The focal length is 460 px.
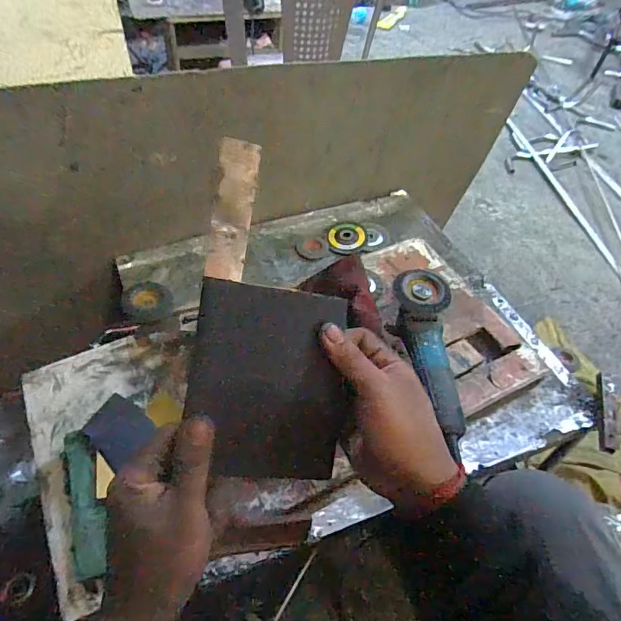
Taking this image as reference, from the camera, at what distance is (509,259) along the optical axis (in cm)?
146.0

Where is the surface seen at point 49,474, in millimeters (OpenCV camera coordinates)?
(-335, 211, 589)

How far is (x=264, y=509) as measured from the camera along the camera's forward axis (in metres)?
0.576

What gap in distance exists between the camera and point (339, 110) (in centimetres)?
83.3

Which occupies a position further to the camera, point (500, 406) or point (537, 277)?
point (537, 277)

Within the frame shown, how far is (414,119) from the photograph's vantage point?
3.023 feet

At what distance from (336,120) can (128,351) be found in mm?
547

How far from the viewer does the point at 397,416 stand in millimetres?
315

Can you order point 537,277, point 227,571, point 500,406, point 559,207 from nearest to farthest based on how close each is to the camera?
point 227,571, point 500,406, point 537,277, point 559,207

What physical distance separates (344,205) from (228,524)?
0.696 metres

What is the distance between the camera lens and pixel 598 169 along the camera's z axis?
5.924ft

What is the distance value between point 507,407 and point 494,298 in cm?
22.0

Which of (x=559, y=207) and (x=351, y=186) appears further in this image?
(x=559, y=207)

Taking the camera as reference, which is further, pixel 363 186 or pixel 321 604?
pixel 363 186

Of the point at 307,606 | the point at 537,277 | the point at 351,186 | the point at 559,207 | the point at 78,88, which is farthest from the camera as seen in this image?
the point at 559,207

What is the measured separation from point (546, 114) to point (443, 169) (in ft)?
4.725

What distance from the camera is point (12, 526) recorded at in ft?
2.894

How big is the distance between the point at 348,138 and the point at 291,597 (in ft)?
2.816

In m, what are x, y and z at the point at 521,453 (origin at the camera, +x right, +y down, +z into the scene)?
(0.298, 0.201, 0.644)

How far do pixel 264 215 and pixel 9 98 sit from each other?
0.456m

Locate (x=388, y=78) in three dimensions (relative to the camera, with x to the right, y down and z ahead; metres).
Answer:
(0.140, -0.417, 0.821)

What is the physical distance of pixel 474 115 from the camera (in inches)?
37.84

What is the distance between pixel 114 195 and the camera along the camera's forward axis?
29.98 inches
